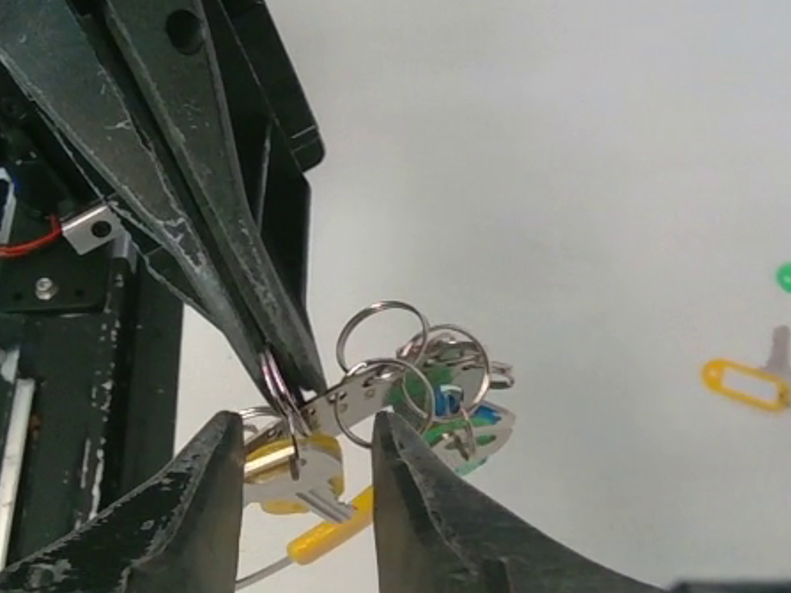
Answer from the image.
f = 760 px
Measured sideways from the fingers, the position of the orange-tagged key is 25 centimeters right.
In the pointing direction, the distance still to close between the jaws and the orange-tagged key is 18 centimeters.
